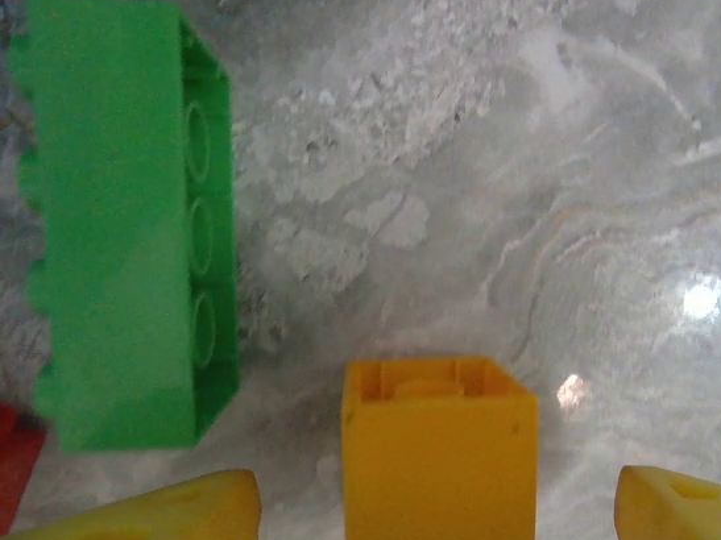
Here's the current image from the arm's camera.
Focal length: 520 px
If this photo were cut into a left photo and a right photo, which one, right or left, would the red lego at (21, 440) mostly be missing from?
Right
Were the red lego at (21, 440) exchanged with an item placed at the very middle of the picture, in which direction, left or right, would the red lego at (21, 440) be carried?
Right
